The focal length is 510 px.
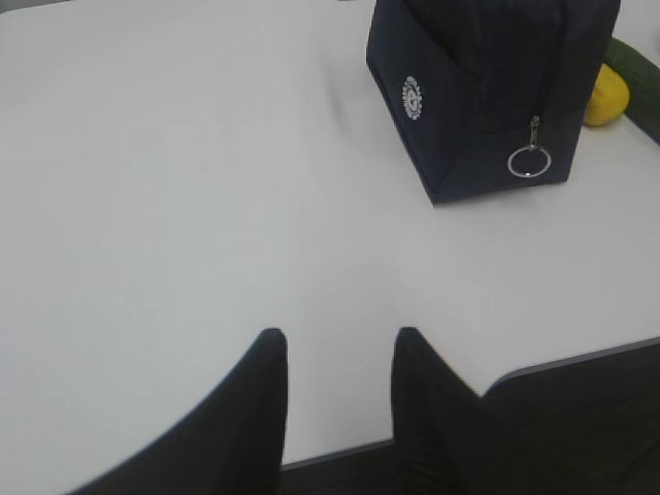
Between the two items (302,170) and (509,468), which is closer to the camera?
(509,468)

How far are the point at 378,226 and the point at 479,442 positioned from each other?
257 millimetres

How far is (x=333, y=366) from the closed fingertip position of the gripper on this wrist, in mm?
165

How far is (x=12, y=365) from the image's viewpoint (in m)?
0.29

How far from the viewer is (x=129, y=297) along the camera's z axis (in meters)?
0.31

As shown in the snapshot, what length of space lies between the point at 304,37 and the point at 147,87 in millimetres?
139

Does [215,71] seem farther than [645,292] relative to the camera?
Yes

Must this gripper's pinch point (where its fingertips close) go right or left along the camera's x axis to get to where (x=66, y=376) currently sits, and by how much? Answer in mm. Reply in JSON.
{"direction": "left", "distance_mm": 148}

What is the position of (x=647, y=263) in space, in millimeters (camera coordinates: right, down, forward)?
(191, 20, 309)

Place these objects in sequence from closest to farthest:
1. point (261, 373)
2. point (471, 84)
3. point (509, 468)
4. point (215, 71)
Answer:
point (509, 468) → point (261, 373) → point (471, 84) → point (215, 71)

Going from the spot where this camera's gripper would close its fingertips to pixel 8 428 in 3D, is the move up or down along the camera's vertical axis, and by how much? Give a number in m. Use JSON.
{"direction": "down", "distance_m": 0.072}

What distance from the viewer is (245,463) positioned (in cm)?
7.3

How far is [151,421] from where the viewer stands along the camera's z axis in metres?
0.27

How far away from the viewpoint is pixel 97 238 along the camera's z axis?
13.13 inches

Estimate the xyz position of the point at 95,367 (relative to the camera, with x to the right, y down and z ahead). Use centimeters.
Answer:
(-13.1, 7.6, 28.5)

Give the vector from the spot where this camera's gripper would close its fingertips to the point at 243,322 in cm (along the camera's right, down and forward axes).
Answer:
(-5.2, 2.2, 17.5)

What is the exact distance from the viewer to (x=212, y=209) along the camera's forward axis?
0.34 m

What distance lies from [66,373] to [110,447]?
0.168ft

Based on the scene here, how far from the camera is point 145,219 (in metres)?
0.34

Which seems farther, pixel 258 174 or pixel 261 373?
pixel 258 174

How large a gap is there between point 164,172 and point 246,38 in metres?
0.16

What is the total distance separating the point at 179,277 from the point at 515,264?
0.21 metres

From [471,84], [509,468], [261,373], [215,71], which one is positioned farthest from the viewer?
[215,71]

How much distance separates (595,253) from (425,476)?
271 mm

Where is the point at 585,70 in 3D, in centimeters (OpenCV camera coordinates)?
(12.9, -8.1, 25.9)

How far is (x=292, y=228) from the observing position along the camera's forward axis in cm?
33.0

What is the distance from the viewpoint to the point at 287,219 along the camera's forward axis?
0.33m
